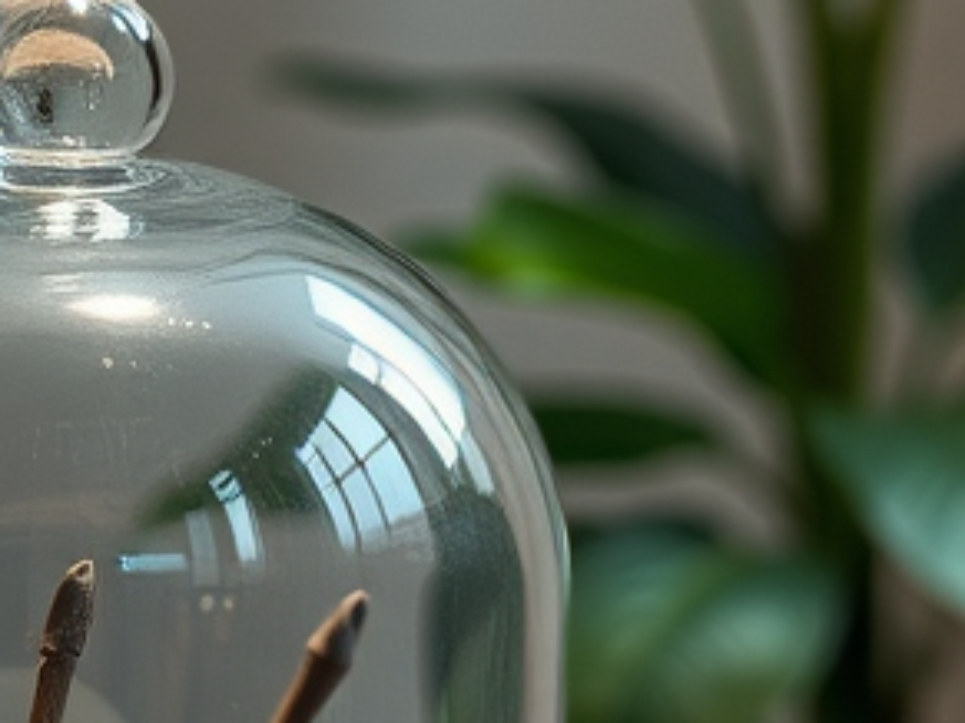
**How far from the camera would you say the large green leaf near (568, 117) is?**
Somewhere near 63.6 inches.

